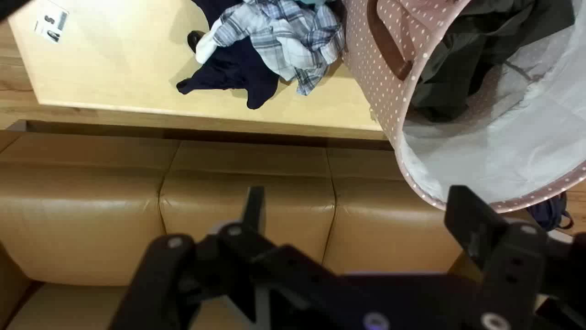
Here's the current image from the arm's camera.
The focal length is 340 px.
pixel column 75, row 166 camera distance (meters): 1.17
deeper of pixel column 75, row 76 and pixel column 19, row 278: pixel column 19, row 278
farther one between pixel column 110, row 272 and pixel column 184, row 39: pixel column 110, row 272
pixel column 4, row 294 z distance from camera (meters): 1.20
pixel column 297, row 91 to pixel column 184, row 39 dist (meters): 0.29
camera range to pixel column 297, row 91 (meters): 0.80
